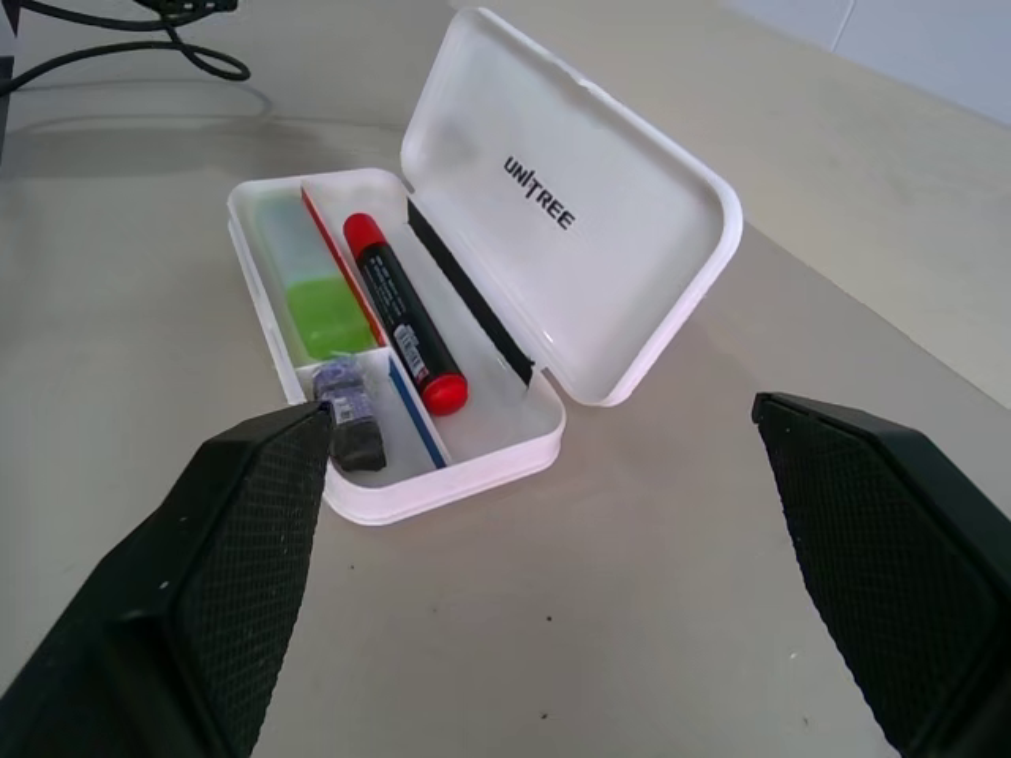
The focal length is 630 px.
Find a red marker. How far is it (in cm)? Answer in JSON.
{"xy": [419, 346], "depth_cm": 22.7}
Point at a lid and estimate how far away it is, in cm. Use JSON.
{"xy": [588, 228], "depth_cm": 21.8}
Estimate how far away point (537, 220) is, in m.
0.24
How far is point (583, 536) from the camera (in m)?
0.20
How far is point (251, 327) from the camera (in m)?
0.25
